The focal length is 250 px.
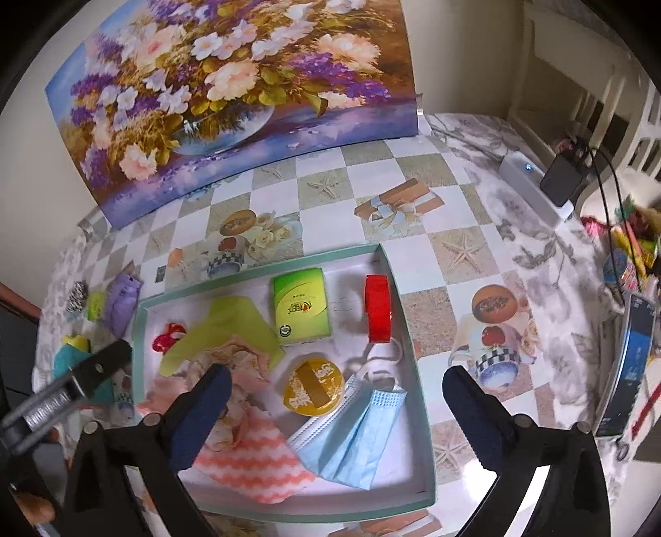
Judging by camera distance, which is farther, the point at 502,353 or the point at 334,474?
the point at 502,353

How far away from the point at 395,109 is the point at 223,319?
35.2 cm

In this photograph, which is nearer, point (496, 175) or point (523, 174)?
point (523, 174)

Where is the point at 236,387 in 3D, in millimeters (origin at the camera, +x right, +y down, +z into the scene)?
(-77, 76, 179)

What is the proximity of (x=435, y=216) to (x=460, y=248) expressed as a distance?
47 millimetres

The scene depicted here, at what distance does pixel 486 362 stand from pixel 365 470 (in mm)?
141

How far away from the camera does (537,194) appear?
0.749 ft

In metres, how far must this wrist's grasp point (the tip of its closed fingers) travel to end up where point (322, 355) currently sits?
0.096

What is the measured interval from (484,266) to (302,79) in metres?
0.321

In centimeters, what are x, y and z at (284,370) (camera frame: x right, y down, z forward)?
(-4.6, 7.3, 22.3)

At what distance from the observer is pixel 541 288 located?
21.0 centimetres

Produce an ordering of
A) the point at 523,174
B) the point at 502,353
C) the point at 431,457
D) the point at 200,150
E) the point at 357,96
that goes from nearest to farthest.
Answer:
the point at 431,457, the point at 502,353, the point at 523,174, the point at 357,96, the point at 200,150

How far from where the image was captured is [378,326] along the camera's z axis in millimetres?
175

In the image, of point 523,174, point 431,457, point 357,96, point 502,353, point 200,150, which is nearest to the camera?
point 431,457

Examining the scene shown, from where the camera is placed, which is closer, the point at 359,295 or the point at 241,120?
the point at 359,295

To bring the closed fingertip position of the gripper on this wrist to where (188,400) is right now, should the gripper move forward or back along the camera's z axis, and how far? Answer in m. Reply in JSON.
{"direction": "back", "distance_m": 0.054}

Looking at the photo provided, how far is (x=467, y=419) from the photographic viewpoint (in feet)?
0.256

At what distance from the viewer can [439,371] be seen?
0.664ft

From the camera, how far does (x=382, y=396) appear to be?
0.174 m

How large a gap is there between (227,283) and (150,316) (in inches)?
5.10

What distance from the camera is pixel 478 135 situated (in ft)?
1.013

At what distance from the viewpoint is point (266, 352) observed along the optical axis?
22.4cm

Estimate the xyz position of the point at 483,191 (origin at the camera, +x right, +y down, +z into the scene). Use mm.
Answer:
(190, -127, 265)

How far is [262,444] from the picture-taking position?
0.171m

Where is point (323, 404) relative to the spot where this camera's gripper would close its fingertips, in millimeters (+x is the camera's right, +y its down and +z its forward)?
(-10, 49, 49)

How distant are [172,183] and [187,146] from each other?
73mm

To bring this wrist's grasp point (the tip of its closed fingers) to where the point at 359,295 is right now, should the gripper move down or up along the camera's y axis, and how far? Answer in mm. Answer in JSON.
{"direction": "up", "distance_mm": 32}
